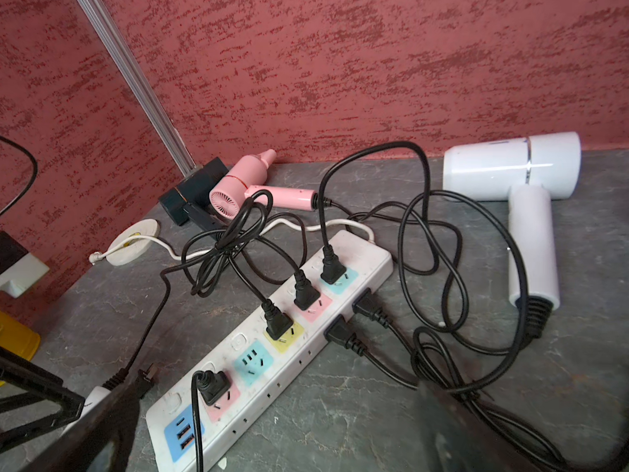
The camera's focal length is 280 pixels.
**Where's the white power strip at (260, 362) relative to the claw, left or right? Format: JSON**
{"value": "left"}

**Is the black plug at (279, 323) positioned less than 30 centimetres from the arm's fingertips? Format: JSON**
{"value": true}

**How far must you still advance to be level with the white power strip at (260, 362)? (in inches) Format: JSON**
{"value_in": 5.4}

